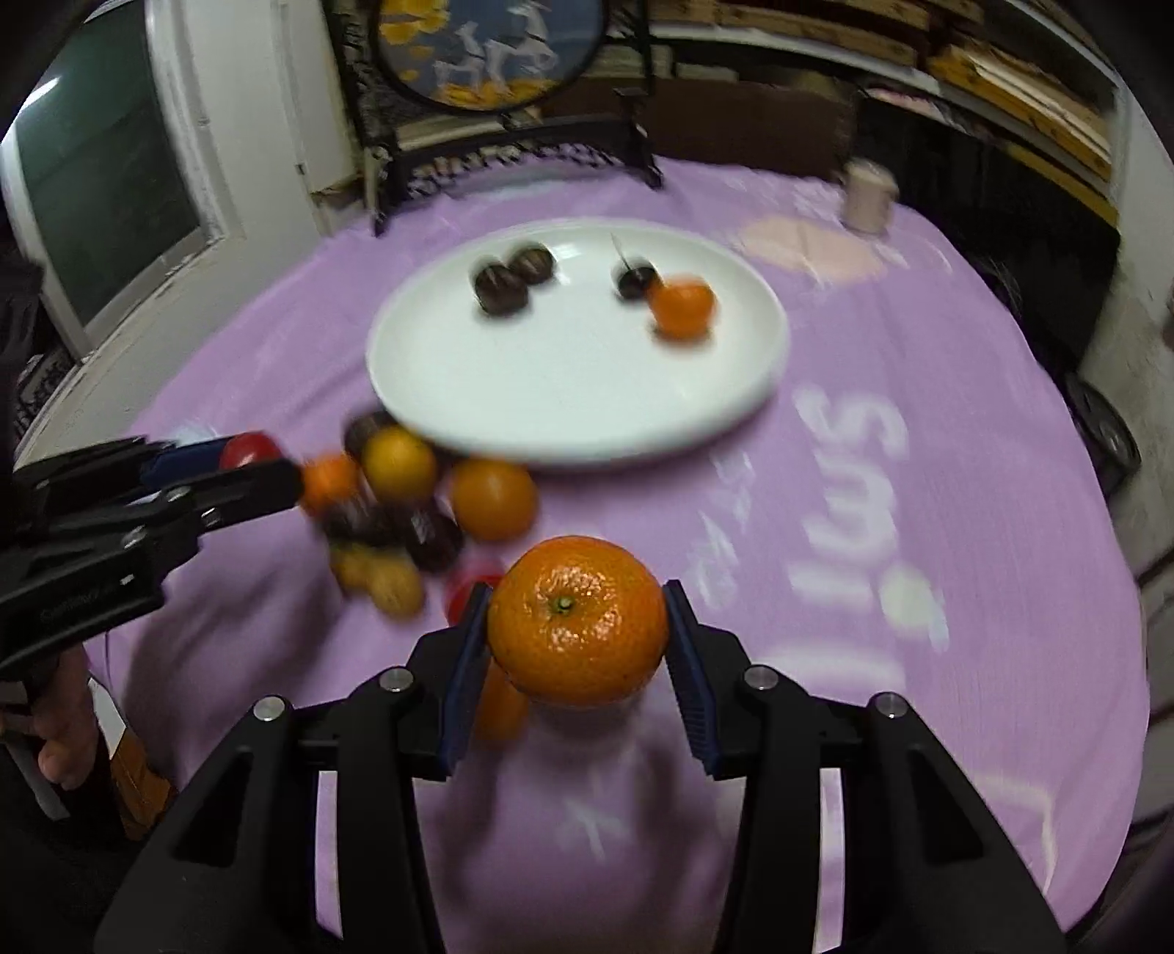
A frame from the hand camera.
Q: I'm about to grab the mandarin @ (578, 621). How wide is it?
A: Just about 4.3 centimetres.
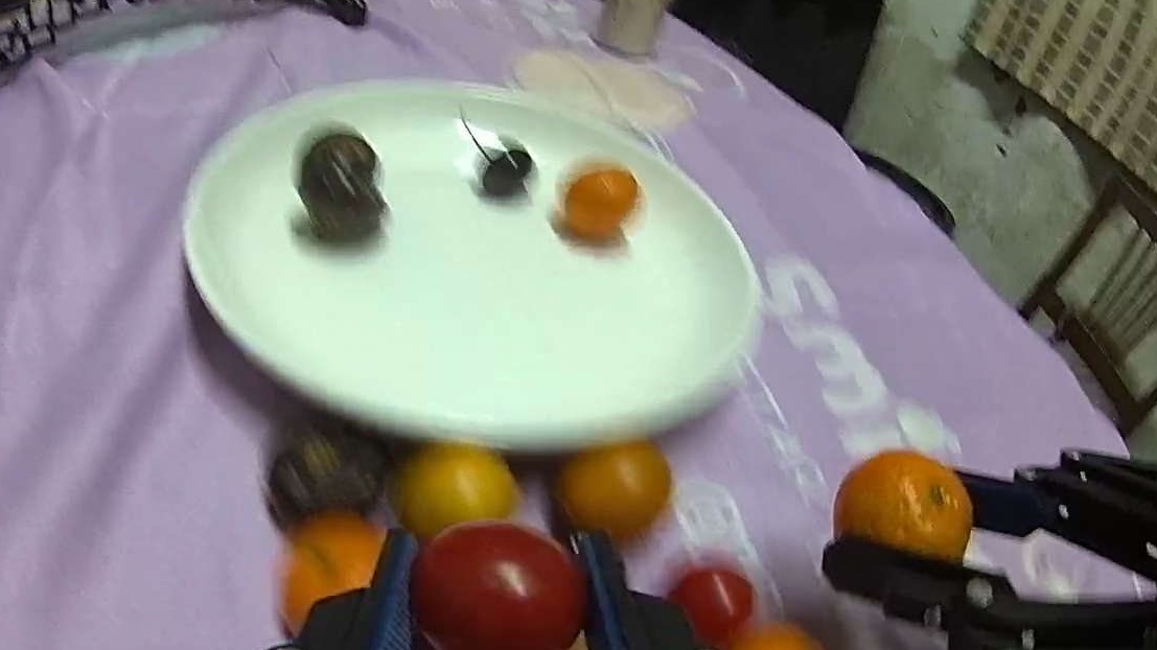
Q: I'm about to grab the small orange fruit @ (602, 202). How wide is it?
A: Just about 3.5 centimetres.
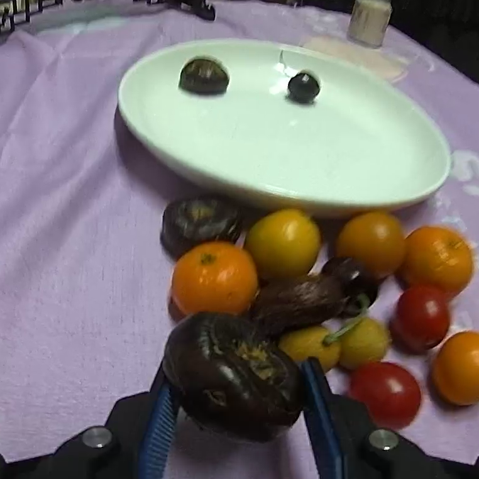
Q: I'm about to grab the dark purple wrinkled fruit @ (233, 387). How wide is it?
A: Just about 4.0 centimetres.
